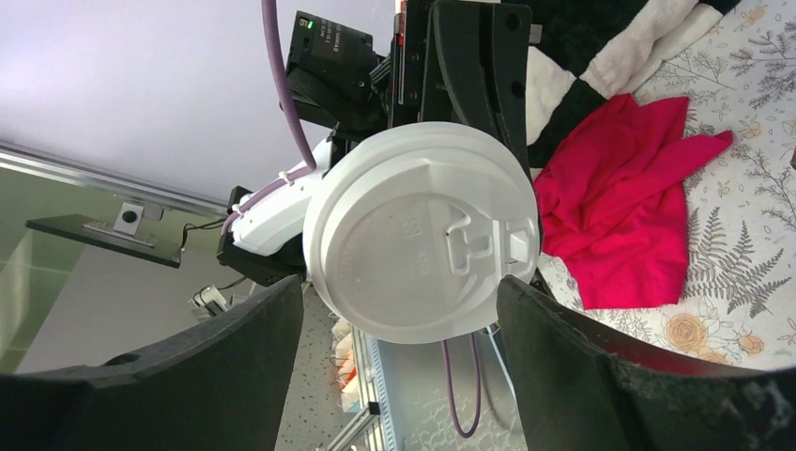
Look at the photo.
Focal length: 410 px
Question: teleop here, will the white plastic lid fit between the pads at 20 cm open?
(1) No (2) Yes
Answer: 2

